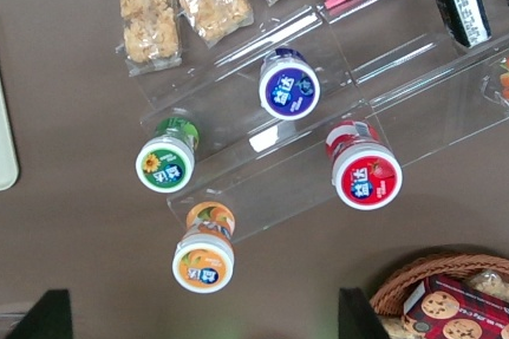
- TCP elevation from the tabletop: 45cm
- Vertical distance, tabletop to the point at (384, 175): 23cm
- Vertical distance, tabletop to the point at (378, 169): 23cm
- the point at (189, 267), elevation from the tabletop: 23cm
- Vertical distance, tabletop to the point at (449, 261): 5cm
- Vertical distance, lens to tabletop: 57cm
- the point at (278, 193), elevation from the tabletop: 0cm
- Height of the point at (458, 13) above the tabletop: 14cm
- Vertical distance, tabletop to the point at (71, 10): 0cm
